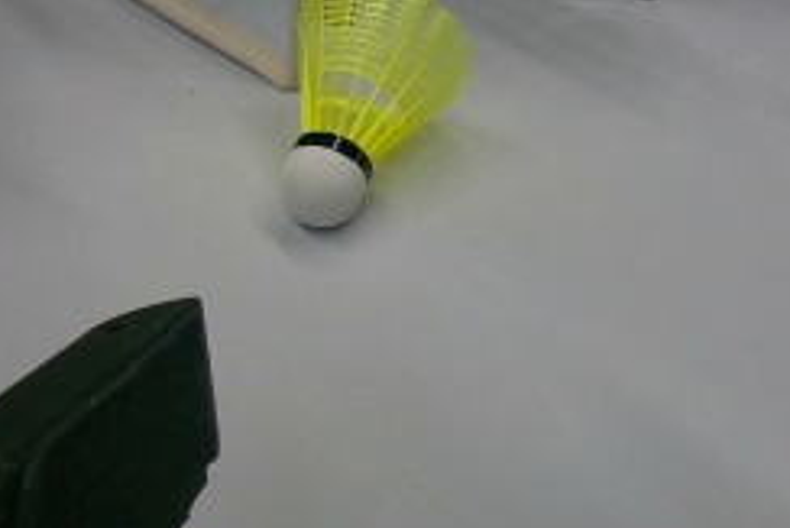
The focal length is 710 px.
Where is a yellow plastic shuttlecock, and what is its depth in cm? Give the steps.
Location: (380, 37)
Edges: (303, 95), (442, 109)
Span in pixels = √((442 − 303)² + (109 − 95)²) = 140 px
Real span ≈ 4.8 cm
Distance from the camera = focal length × real span / span in pixels = 710 × 4.8 / 140 = 24.3 cm
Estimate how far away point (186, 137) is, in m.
0.259
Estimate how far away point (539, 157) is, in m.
0.270
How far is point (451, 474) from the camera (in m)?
0.170
